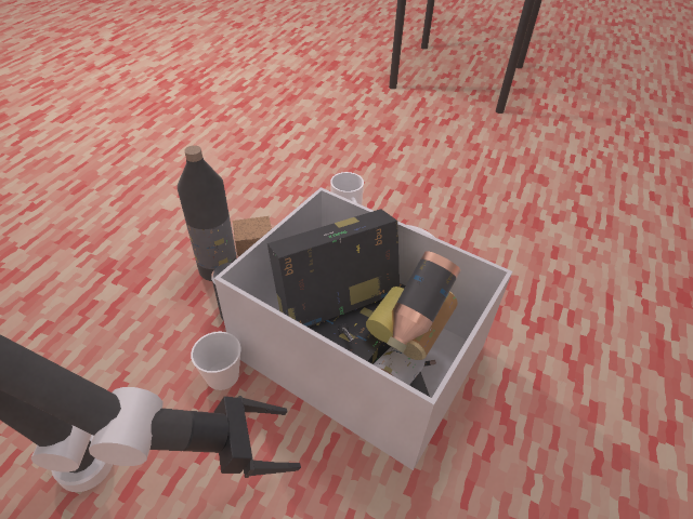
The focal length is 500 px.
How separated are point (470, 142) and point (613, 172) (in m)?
0.416

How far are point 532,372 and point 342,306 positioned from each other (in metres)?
0.395

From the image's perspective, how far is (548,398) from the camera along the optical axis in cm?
93.0

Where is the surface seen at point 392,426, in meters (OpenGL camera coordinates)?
(0.071, -0.259, -0.776)

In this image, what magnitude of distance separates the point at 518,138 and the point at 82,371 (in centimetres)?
133.9

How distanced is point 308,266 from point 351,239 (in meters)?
0.086

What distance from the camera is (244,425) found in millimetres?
674

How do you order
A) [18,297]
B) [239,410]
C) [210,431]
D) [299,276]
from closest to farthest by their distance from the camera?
1. [210,431]
2. [239,410]
3. [299,276]
4. [18,297]

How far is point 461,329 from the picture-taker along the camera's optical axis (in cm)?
100.3

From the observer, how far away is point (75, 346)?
38.45 inches

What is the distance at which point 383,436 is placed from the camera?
81.4 cm

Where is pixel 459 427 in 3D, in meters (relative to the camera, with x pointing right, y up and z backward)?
(0.200, -0.297, -0.884)

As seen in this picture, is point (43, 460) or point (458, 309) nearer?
point (43, 460)

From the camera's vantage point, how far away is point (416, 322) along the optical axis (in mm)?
784

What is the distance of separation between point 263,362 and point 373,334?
20.7cm

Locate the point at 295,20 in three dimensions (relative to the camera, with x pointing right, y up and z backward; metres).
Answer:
(-0.225, 1.049, -2.192)

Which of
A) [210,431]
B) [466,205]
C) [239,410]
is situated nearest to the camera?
[210,431]

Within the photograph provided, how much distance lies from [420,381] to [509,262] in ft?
1.364

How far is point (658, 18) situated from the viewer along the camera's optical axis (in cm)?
234.6

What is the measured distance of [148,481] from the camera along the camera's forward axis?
2.632ft

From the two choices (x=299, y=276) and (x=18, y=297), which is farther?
(x=18, y=297)

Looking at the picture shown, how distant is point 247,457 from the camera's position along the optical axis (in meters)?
0.638
